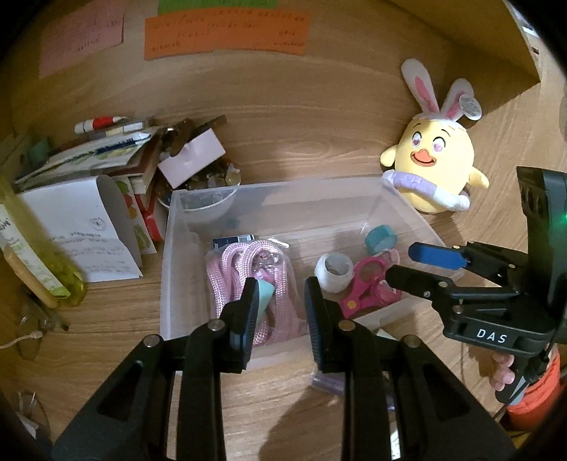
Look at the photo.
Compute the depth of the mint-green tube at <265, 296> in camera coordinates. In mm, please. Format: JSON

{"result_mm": 171}

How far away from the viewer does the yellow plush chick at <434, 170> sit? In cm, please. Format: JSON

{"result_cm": 27.2}

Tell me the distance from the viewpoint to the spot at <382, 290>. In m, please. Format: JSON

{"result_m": 0.204}

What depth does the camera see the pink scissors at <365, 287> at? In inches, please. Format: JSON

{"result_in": 8.3}

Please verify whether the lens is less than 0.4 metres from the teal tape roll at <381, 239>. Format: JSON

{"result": true}

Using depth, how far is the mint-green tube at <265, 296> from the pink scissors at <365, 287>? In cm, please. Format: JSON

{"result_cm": 10.8}

